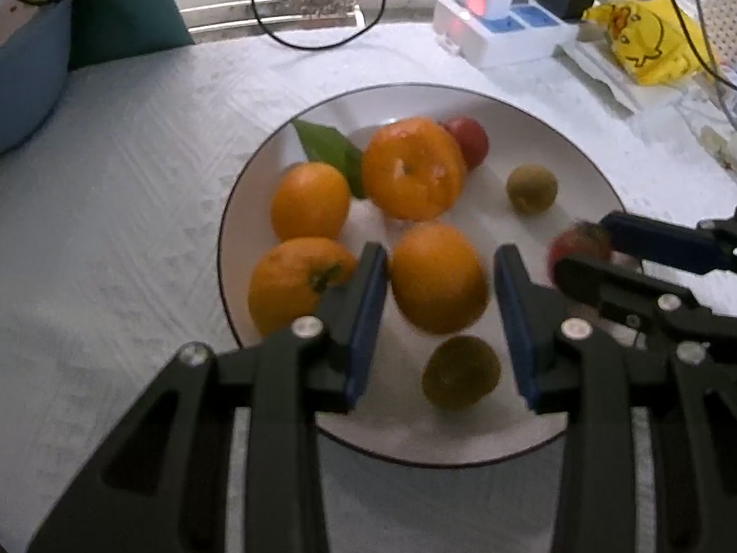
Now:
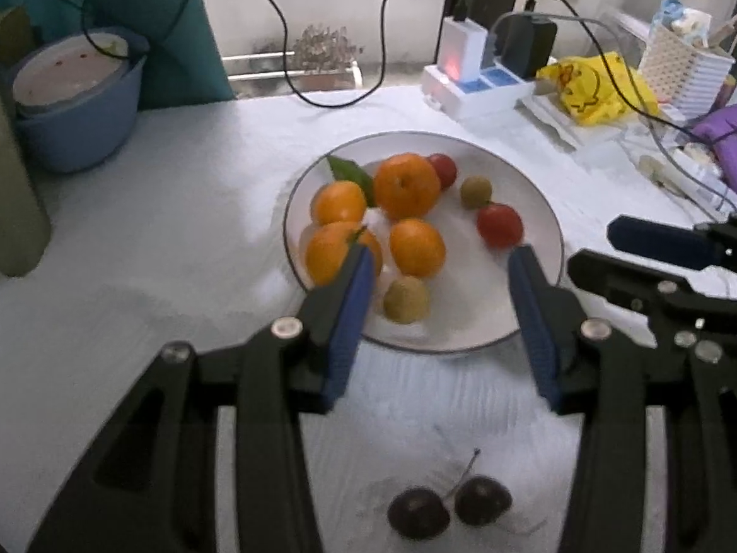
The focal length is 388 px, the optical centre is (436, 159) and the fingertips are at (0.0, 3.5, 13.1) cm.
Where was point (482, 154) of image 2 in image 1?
[515, 115]
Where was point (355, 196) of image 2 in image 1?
[332, 186]
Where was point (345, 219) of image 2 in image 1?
[316, 223]
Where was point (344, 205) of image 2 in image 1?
[315, 202]
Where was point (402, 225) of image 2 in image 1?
[408, 238]
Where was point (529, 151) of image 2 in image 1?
[573, 113]
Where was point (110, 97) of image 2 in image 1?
[30, 54]
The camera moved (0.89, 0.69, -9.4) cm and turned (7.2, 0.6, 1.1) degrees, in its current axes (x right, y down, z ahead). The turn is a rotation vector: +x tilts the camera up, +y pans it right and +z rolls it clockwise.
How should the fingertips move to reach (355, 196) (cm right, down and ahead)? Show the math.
Match in image 1: (332, 186)
Lens distortion: small
Without the rotation = (332, 186) rotated by (-7.2, -0.6, -1.1) degrees = (327, 238)
Shift in y = 238 - 196 = 42 px
Pixels from centre = 238 - 159 = 79 px
Depth = (focal length * move down - pixels from centre * move ahead) / shift = (388 * 0.69 - 79 * (-9.4)) / 42 = (267.72 - (-742.6)) / 42 = 1010.32 / 42 = 24.1 cm
Right of the camera = (x - centre x) * depth / focal length = (355 - 436) * 24.1 / 388 = -5.0 cm
Down from the camera = (y - centre y) * depth / focal length = (196 - 159) * 24.1 / 388 = 2.3 cm
From the fingertips = (right, down, depth) - fingertips = (-5.0, 2.3, 24.1) - (0.0, 3.5, 13.1) = (-5.0, -1.2, 11.0) cm
Between the fingers? no
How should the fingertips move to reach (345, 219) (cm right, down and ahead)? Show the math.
Match in image 1: (316, 223)
Lens distortion: small
Without the rotation = (316, 223) rotated by (-7.2, -0.6, -1.1) degrees = (310, 277)
Shift in y = 277 - 219 = 58 px
Pixels from centre = 277 - 159 = 118 px
Depth = (focal length * move down - pixels from centre * move ahead) / shift = (388 * 0.69 - 118 * (-9.4)) / 58 = (267.72 - (-1109.2)) / 58 = 1376.92 / 58 = 23.7 cm
Right of the camera ~ -5.8 cm
Down from the camera ~ 3.8 cm
From the fingertips = (right, down, depth) - fingertips = (-5.8, 3.8, 23.7) - (0.0, 3.5, 13.1) = (-5.8, 0.3, 10.6) cm
Between the fingers? no
